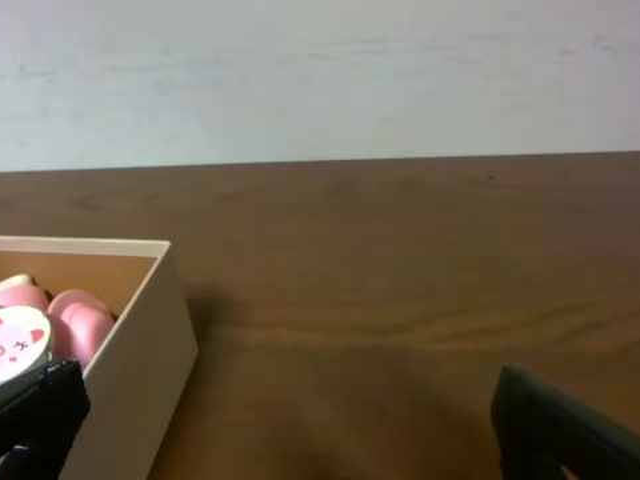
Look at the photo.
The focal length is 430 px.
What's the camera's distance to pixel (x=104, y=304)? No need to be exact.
288 mm.
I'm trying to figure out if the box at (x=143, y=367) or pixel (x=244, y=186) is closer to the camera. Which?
The box at (x=143, y=367).
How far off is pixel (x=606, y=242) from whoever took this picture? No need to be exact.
428 mm.
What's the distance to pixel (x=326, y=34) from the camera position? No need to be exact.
524 mm.
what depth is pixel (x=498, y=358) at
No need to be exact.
314 mm.
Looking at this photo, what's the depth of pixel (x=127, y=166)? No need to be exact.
621 mm.
